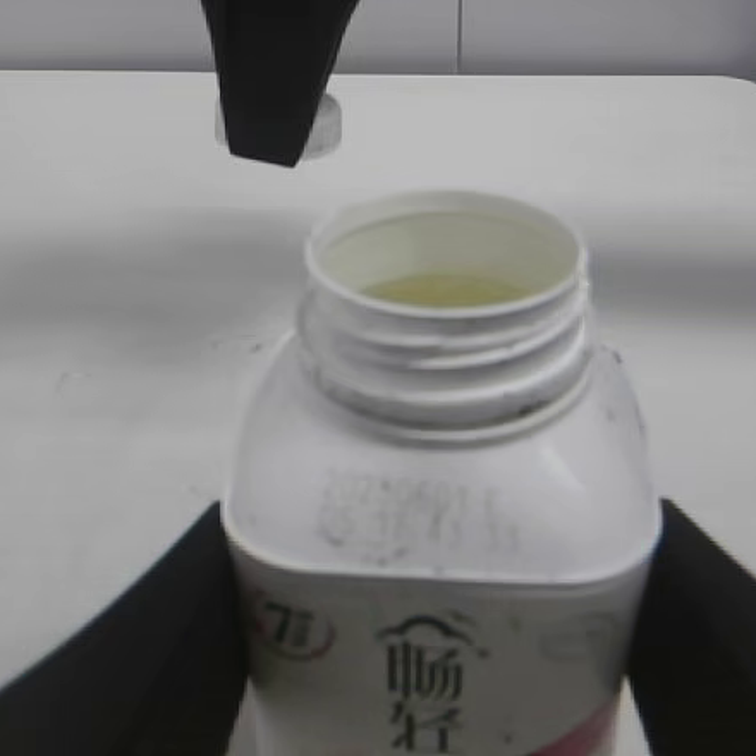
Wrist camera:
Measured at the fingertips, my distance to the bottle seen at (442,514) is 26 millimeters.
